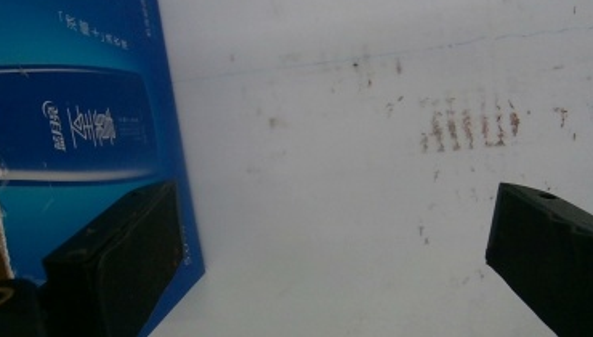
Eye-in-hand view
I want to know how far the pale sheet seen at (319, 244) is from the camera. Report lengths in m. That's 0.283 m.
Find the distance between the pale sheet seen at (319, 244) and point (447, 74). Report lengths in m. About 0.163 m, straight-line.
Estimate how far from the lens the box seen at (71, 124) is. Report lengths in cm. About 16.1 cm.
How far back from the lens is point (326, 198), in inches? Maybe 10.9 in.
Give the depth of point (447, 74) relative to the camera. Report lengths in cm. 25.6 cm or so.
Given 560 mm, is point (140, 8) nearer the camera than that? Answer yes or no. Yes.
